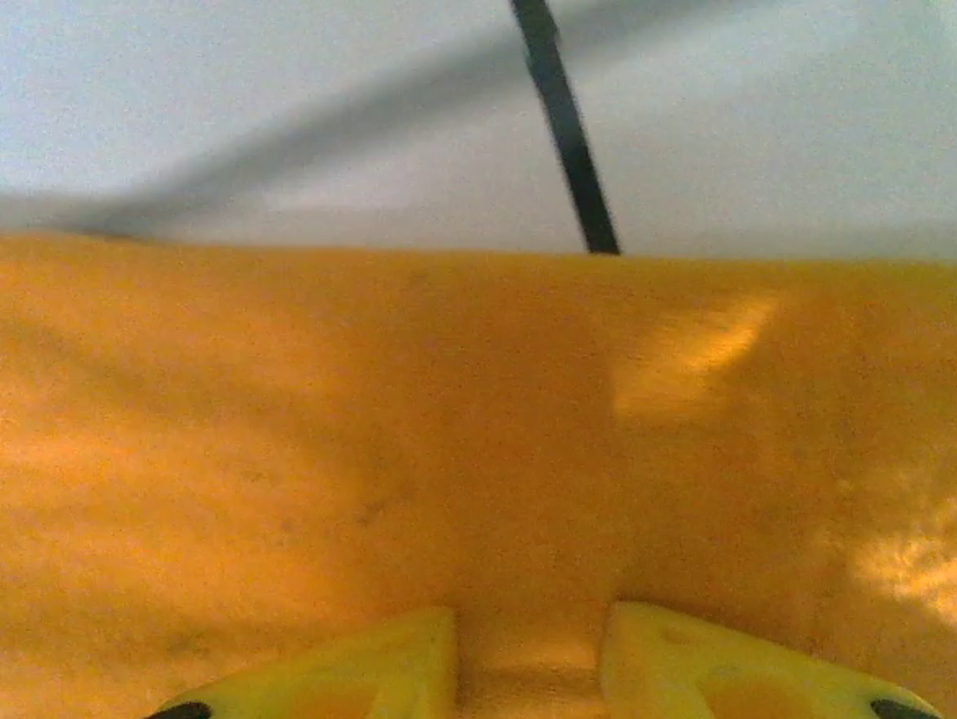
- how much do we shift the wrist sideways to center the fingers on the cloth at (409, 425)
Answer in inches. Leave out the unit. Positive means left.
= 0.7
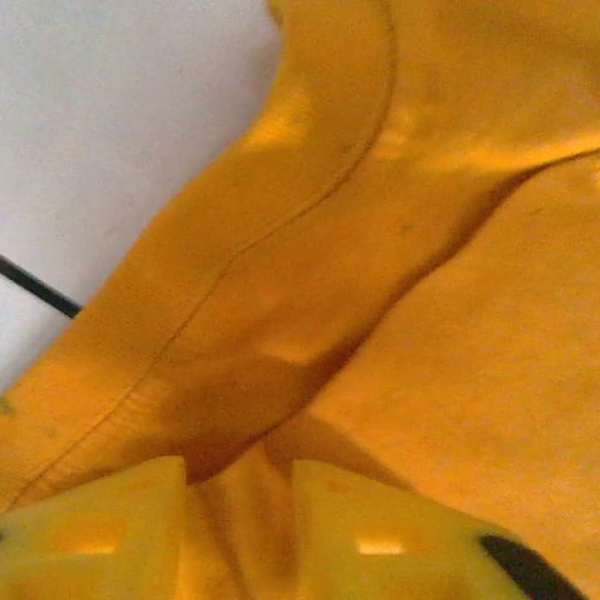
- how much do we shift the wrist sideways to center the fingers on the t-shirt at (434, 250)
Answer in inches. Leave out the unit. Use signs: + is left.
= -1.7
